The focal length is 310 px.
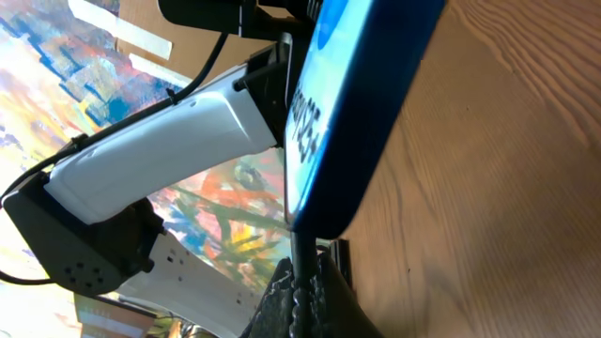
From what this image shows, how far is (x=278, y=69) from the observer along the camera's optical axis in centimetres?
19.6

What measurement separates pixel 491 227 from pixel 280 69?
1.019 feet

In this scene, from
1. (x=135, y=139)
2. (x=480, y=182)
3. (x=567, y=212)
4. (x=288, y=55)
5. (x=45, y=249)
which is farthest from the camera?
(x=480, y=182)

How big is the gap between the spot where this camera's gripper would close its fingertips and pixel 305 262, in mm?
21

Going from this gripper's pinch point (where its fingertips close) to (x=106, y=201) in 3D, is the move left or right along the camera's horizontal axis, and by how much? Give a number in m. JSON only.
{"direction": "left", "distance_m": 0.154}

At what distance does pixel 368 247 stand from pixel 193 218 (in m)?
0.897

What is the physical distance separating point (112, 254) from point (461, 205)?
40.3 cm

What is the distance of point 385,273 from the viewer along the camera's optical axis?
1.565ft

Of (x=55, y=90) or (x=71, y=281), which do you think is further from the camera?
(x=55, y=90)

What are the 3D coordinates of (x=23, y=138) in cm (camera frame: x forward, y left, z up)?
(100.1, 91.1, 9.7)

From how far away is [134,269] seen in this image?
28.7cm

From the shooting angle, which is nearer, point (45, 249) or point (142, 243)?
point (45, 249)

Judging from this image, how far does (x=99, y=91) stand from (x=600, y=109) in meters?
1.047

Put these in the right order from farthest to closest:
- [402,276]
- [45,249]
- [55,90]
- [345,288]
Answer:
[55,90] > [402,276] > [45,249] > [345,288]

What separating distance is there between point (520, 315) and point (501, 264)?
0.052 meters

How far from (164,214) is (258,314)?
1304 millimetres

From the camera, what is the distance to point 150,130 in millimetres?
219

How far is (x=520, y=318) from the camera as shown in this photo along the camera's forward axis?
289mm

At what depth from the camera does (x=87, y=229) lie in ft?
0.843

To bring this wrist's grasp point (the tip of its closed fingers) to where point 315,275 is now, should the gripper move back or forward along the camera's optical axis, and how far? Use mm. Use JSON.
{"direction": "back", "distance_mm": 18}

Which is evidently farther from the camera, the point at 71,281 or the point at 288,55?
the point at 71,281

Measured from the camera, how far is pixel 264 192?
1100 mm

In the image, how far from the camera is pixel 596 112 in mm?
300

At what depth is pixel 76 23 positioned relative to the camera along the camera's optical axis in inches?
29.03

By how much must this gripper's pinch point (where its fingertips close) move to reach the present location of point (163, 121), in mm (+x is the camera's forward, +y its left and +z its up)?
(121, 95, 68)

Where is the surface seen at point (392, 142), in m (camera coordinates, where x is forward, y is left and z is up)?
(0.604, -0.187, 0.050)

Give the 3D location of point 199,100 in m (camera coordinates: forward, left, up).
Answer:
(0.210, 0.068, 0.046)
